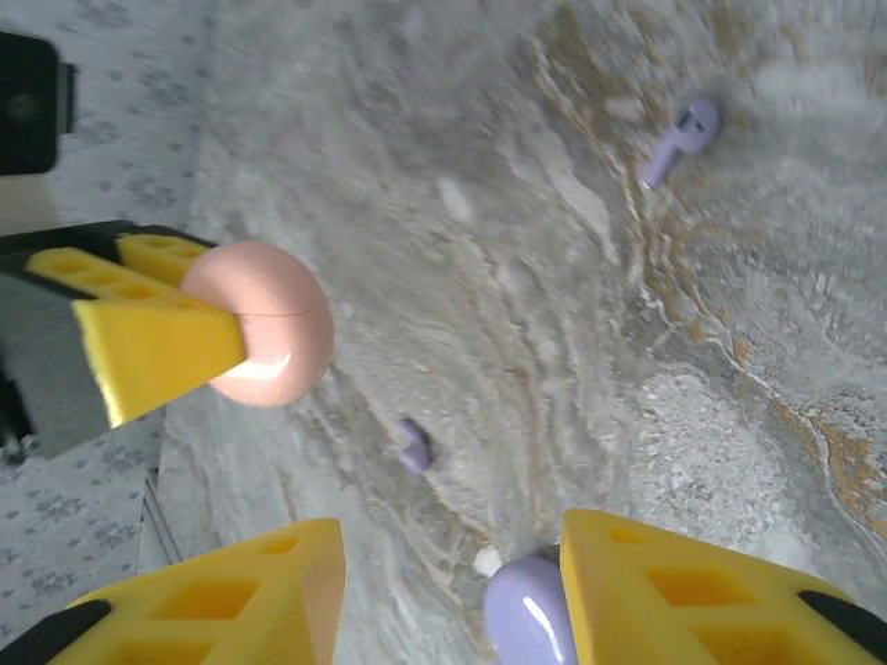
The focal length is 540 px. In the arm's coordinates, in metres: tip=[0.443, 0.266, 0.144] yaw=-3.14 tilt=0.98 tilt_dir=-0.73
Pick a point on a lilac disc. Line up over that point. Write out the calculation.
Lilac disc: at (528, 626)
Going straight down, the gripper lands at: (729, 476)
Error right in the picture ≈ -0.073 m
Error up in the picture ≈ -0.060 m
Picture right, in the arm's axes = (cos(yaw), sin(yaw)) = (cos(-3.14), sin(-3.14)) = (-1.000, -0.002)
Picture up, in the arm's axes = (-sin(yaw), cos(yaw)) = (0.002, -1.000)
Move = error right * picture right + error up * picture up = -0.073 * (-1.000, -0.002) + (-0.060) * (0.002, -1.000) = (0.073, 0.060) m
Goal = tip + move = (0.443, 0.266) + (0.073, 0.060) = (0.516, 0.326) m
Length of the move = sqrt(0.073^2 + 0.060^2) = 0.094 m
Already lined up (within 0.02 m)? 0.094 >= 0.02, so no
